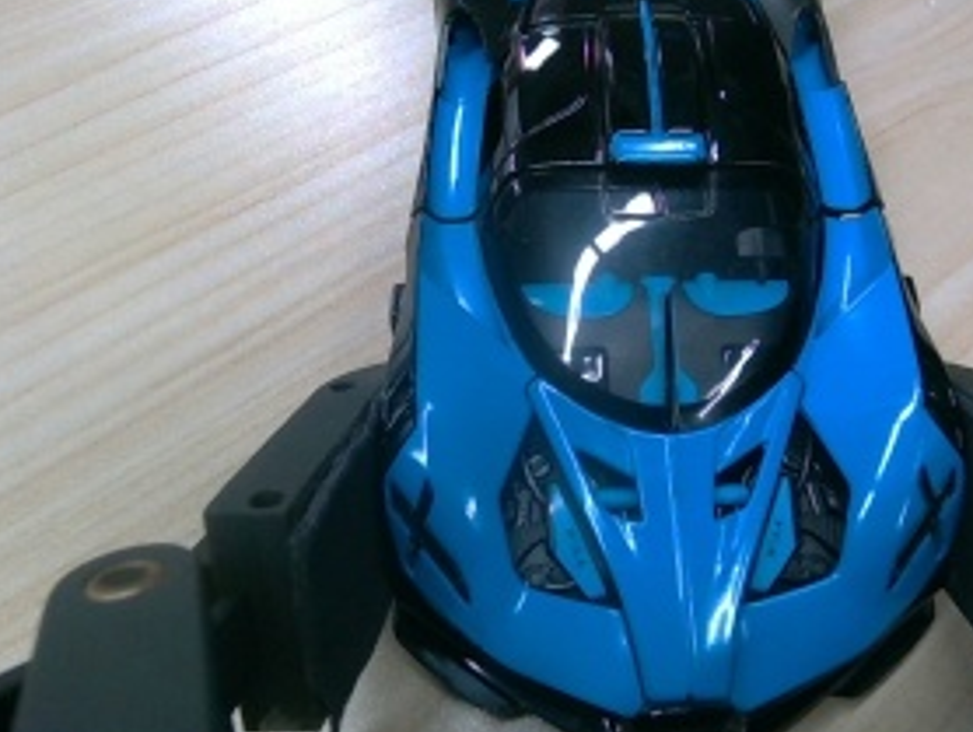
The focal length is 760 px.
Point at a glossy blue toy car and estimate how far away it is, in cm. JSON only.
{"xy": [673, 436], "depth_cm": 7.5}
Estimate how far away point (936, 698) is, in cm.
9.5
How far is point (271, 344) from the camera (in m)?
0.121
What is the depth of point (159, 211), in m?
0.135
